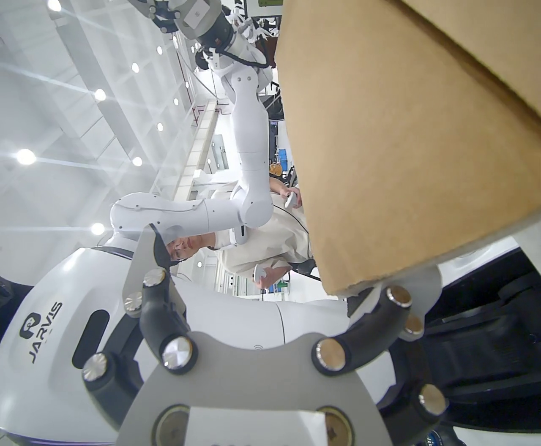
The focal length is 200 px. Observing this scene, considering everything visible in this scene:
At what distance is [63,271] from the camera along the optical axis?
31.3 cm

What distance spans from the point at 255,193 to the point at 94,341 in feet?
1.335

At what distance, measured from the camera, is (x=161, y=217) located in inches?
17.66

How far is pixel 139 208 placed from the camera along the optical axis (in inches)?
16.86

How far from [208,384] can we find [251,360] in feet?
0.043

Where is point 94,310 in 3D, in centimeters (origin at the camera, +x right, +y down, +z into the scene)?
(-22.1, 12.6, 26.6)

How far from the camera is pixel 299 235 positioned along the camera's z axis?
0.982m

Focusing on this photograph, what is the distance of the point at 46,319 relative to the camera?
0.793 ft

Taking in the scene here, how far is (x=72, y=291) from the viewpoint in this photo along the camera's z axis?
0.882ft

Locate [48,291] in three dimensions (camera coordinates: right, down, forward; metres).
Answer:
(-0.300, 0.106, 0.277)

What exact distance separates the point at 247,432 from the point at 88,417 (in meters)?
0.314

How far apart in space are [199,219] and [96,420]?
37.0 cm

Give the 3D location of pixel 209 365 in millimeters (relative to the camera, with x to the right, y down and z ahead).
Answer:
(-14, 42, 57)

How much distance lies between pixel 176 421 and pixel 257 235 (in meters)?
0.942

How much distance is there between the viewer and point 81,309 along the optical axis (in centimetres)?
25.6

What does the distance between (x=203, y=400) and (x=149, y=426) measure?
0.014 meters

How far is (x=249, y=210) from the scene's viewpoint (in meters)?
0.543

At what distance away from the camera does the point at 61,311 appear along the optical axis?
24.8cm
